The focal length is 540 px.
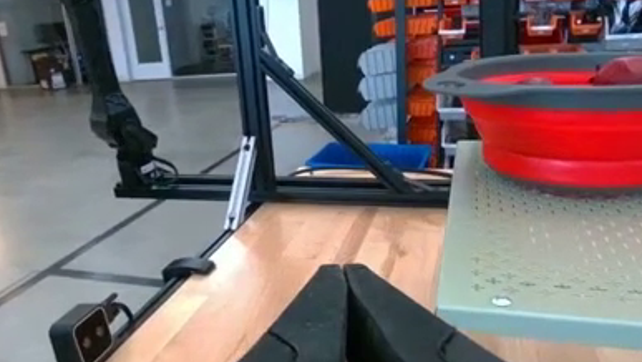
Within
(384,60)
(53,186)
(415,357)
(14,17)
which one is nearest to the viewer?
(415,357)

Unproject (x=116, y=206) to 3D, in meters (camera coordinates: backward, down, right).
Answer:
(-3.275, 0.161, -1.279)

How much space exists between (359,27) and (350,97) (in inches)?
23.45

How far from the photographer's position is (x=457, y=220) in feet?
1.155

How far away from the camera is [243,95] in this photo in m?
0.798

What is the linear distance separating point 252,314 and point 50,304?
2004mm

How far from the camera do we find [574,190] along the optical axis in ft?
1.229

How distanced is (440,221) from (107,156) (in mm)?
4157

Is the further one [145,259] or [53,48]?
[53,48]

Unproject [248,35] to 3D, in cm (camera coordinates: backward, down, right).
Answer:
(-77.0, -20.8, -10.6)

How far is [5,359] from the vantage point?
6.025 feet

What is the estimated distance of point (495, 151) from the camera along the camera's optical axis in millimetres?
406

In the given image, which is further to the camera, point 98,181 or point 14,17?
point 14,17

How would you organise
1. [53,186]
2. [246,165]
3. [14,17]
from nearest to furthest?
[246,165] < [53,186] < [14,17]

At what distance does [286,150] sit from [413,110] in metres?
1.587

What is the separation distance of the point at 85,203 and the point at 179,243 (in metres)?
1.024

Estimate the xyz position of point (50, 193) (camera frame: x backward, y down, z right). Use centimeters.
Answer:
(-358.9, 8.5, -187.4)

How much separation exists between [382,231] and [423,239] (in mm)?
58

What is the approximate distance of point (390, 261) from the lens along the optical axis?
63.2cm

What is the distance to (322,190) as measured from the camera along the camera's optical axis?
84.6 cm

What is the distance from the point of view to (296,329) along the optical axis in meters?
0.074

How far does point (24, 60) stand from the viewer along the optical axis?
5286mm

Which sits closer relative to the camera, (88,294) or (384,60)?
(88,294)
